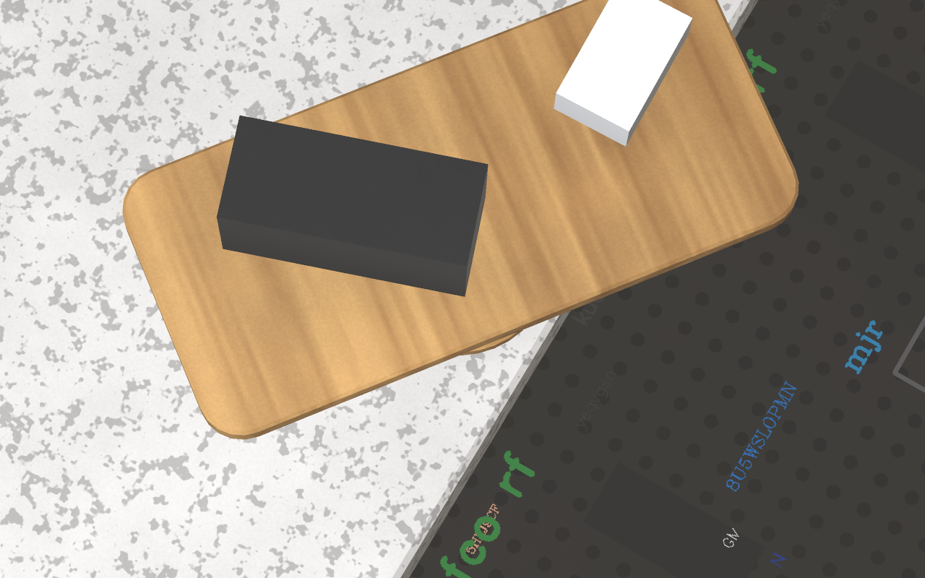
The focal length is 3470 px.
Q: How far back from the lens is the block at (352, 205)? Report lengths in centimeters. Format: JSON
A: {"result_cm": 96.5}
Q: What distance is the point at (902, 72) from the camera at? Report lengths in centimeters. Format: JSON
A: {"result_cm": 191.8}
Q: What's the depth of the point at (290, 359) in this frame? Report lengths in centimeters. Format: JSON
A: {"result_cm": 98.9}
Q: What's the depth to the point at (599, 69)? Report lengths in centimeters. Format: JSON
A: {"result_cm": 99.7}
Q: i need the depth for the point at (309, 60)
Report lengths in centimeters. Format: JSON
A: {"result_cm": 109.4}
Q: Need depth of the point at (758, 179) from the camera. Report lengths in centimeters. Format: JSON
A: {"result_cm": 100.5}
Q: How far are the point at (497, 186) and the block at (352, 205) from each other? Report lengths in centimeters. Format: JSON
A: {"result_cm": 5.6}
